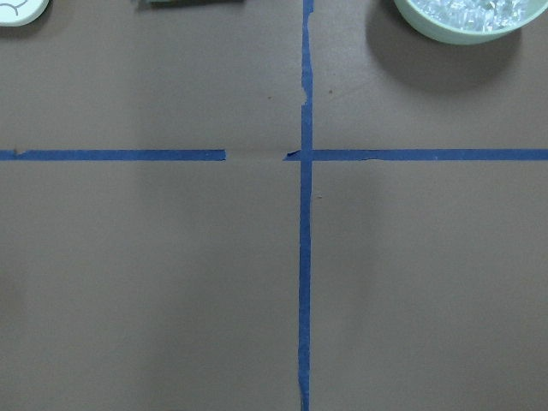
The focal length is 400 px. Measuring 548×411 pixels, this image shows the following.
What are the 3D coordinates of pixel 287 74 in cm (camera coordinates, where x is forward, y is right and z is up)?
(35.6, 1.1, 11.6)

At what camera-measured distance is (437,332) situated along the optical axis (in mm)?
331

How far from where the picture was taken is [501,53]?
1.140 feet

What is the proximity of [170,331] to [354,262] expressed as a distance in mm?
169

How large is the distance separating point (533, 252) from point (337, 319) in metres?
0.174

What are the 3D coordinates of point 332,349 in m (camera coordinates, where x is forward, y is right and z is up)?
(0.334, 0.048, -0.123)

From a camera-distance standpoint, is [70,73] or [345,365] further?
[70,73]

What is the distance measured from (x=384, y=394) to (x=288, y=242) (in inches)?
5.84

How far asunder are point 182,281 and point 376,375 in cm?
18.2

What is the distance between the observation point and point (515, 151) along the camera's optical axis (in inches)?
13.38

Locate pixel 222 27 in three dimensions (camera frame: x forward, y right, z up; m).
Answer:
(0.363, -0.048, 0.162)

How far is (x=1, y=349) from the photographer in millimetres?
349

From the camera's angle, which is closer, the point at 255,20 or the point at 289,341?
the point at 289,341

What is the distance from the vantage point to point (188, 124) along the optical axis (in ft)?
1.170

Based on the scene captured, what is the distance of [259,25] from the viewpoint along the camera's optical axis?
0.361 meters

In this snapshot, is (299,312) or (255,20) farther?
(255,20)

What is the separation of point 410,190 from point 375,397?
0.176 metres

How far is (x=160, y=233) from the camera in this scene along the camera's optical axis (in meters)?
0.350

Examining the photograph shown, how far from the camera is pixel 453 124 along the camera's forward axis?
0.344 metres

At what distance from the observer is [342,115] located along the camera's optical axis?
35.0cm

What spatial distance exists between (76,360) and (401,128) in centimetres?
34.8
